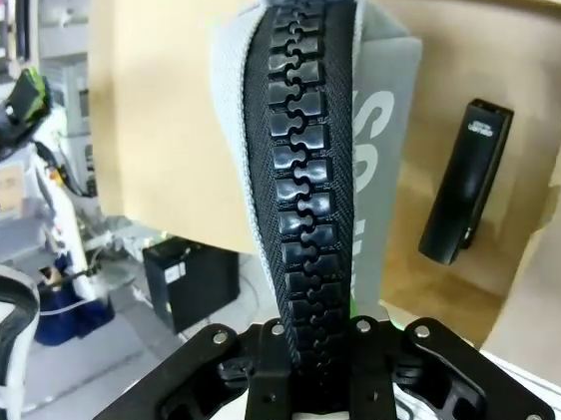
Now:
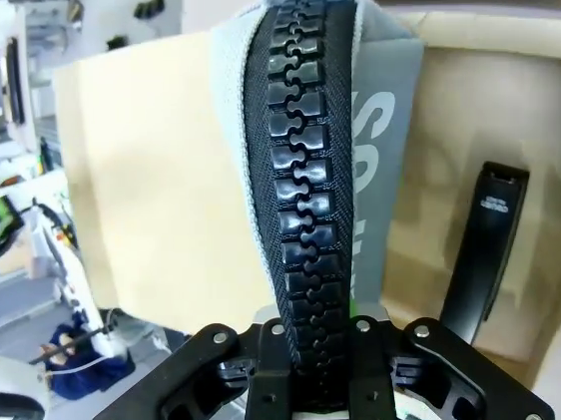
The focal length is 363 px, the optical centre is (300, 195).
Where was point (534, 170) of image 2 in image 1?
[518, 110]
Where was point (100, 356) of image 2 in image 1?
[81, 299]
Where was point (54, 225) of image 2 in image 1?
[47, 166]
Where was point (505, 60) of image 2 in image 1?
[499, 14]
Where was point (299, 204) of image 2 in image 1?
moved
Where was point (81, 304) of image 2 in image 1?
[67, 246]
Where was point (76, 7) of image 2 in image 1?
out of view
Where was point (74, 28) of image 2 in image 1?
out of view
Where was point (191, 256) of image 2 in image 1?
[201, 161]
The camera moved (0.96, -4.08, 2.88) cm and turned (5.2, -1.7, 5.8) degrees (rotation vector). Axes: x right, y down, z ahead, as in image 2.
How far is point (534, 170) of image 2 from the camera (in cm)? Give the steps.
In image 1: (518, 110)
Lens distortion: too large to triangulate
Depth ≈ 19.8 cm
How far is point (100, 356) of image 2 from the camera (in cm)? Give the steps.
In image 1: (81, 299)
Lens distortion: too large to triangulate
Depth ≈ 185.7 cm
